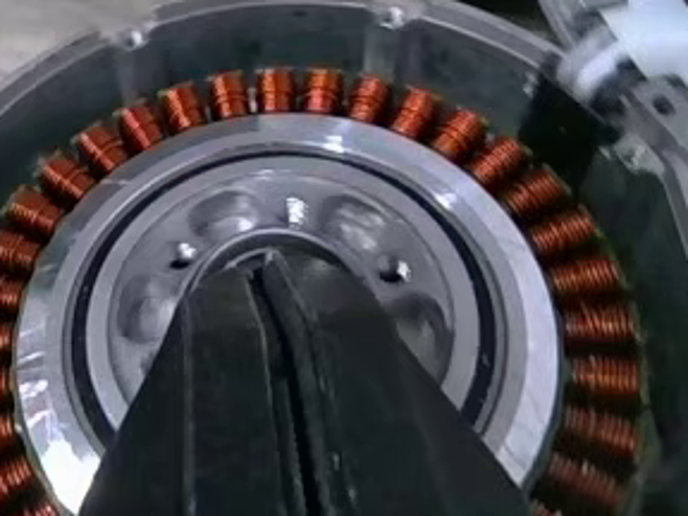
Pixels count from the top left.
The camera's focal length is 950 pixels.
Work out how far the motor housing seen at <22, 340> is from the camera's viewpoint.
4.3 inches
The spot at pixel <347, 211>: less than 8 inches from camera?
Yes
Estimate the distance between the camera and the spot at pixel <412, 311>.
4.4 inches
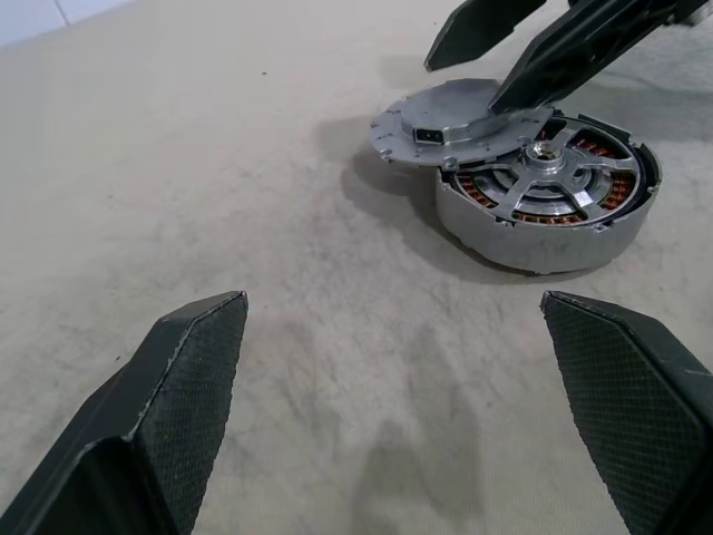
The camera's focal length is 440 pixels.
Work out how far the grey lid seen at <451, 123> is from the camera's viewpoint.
6.7 inches
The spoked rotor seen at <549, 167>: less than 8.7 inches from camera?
Yes
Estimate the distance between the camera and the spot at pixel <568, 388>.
3.7 inches
